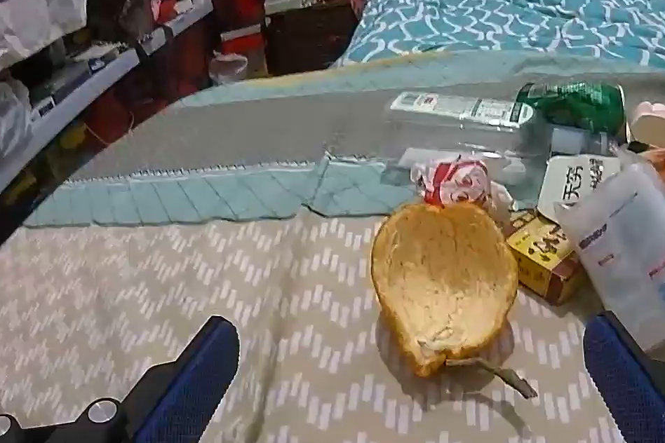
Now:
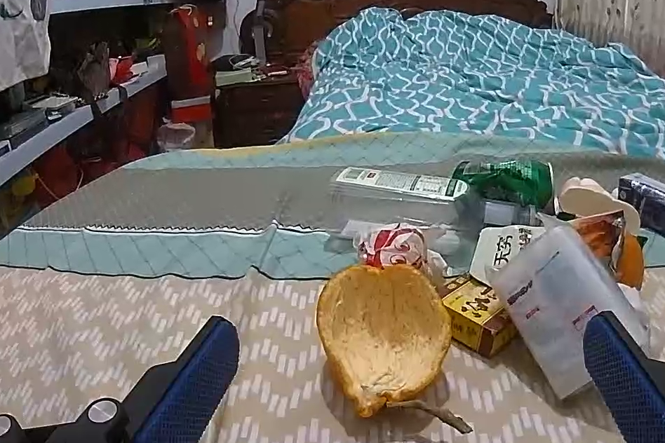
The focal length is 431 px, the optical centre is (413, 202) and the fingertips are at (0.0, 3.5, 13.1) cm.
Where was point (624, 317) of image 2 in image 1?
out of view
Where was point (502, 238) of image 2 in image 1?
[572, 169]
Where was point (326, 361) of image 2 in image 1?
[381, 311]
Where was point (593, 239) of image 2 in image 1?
out of view
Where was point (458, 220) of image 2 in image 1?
[523, 146]
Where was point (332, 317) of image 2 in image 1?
[388, 263]
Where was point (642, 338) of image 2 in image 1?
out of view
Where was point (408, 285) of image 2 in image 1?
[471, 226]
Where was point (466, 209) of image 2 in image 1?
[532, 135]
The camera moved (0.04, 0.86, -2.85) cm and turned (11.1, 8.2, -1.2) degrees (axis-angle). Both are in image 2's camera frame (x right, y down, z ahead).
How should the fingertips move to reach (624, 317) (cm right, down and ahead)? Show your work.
In image 1: out of view, so can't triangulate
Depth by eye ≈ 21.7 cm
Right of the camera ≈ 12.0 cm
Down from the camera ≈ 6.5 cm
From the fingertips = (right, down, depth) - fingertips = (12.0, 6.5, 21.7) - (0.0, 3.5, 13.1) = (12.0, 3.0, 8.6) cm
Between the fingers? no
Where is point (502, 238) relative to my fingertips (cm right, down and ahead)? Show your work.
In image 1: (572, 169)
Lens distortion: too large to triangulate
Depth by eye ≈ 35.5 cm
Right of the camera ≈ 7.5 cm
Down from the camera ≈ 3.0 cm
From the fingertips = (right, down, depth) - fingertips = (7.5, 3.0, 35.5) - (0.0, 3.5, 13.1) = (7.5, -0.5, 22.4) cm
Between the fingers? no
